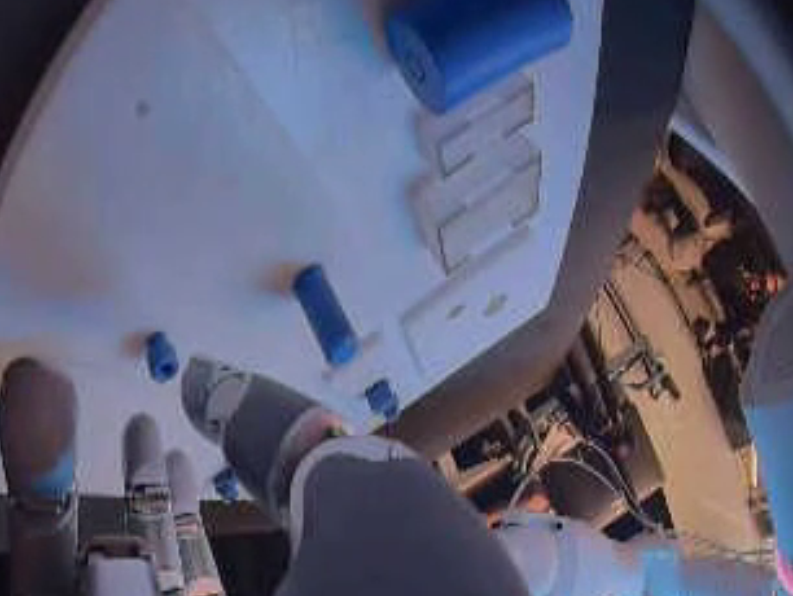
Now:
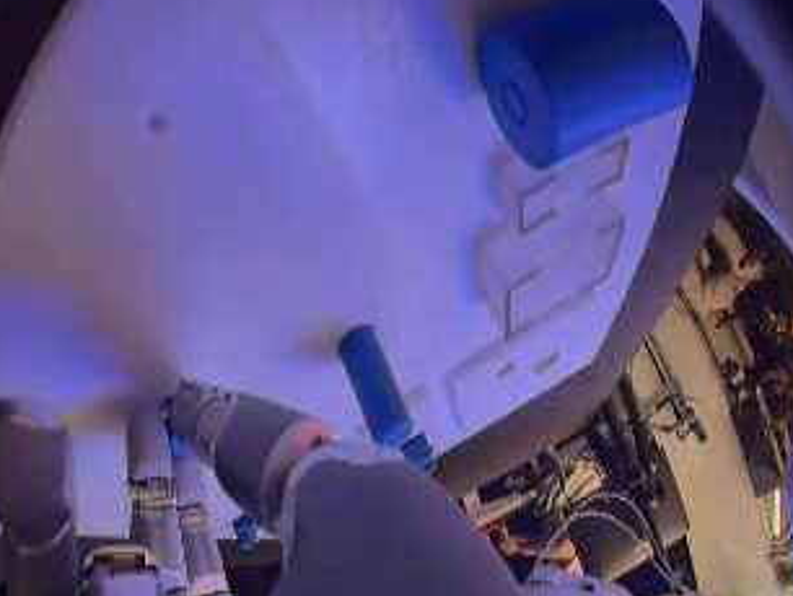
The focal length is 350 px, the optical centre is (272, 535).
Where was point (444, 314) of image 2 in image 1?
[389, 258]
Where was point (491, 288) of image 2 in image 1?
[427, 229]
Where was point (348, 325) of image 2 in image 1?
[300, 265]
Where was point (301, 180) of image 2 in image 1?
[254, 148]
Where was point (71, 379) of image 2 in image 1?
[70, 324]
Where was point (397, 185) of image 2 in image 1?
[332, 146]
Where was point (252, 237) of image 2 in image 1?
[217, 196]
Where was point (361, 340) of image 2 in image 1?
[313, 279]
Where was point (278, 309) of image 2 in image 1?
[242, 257]
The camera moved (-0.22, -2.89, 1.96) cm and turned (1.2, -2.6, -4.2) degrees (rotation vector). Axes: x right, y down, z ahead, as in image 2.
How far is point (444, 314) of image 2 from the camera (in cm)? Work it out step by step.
Match in image 1: (389, 258)
Lens distortion: too large to triangulate
Depth by eye ~ 14.6 cm
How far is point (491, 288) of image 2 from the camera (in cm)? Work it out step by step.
Match in image 1: (427, 229)
Lens distortion: too large to triangulate
Depth by eye ~ 12.4 cm
